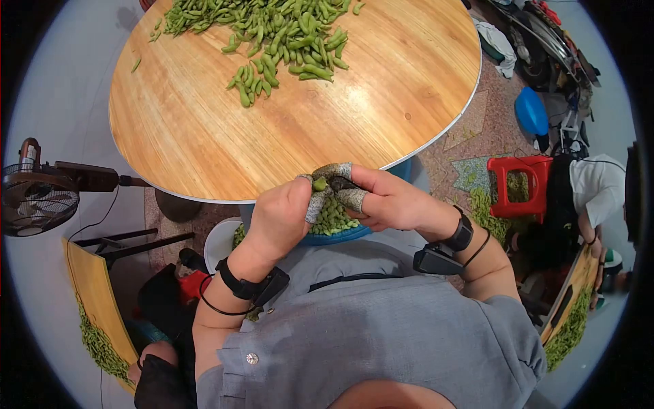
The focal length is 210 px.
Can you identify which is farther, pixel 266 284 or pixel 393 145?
pixel 393 145

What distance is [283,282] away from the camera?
0.995 ft

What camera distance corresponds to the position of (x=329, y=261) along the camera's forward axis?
325 millimetres

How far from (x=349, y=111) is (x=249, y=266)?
270mm

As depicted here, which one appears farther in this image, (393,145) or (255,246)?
(393,145)

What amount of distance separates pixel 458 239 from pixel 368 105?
24.5cm

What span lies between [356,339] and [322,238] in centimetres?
30.4

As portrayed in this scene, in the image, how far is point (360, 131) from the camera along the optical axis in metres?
0.315

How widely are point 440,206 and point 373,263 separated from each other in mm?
147

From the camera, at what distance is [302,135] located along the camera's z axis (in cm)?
31.4

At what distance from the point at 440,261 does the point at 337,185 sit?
0.167 meters

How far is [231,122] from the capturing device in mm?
314

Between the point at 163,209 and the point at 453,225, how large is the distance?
148.4cm

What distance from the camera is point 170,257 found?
42.76 inches

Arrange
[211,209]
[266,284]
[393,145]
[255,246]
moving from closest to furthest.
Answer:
[255,246], [266,284], [393,145], [211,209]

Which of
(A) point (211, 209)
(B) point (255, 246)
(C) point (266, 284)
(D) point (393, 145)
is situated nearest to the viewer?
(B) point (255, 246)

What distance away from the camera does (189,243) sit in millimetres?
1079

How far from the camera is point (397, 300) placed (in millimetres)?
182

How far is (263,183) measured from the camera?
12.38 inches

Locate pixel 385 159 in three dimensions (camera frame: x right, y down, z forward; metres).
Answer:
(0.097, -0.056, 0.315)

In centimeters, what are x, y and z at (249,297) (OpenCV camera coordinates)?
(-10.6, 14.5, 26.0)

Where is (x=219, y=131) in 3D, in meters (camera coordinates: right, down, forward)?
(-0.179, -0.110, 0.313)
